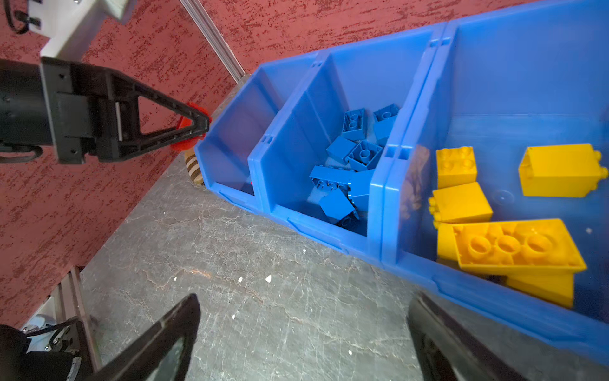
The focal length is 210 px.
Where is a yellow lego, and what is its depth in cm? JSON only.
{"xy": [457, 171], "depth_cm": 20.9}
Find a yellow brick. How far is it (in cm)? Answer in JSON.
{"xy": [457, 204], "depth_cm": 19.9}
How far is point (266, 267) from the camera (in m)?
0.30
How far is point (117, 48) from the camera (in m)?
0.55
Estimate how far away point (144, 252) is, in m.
0.45
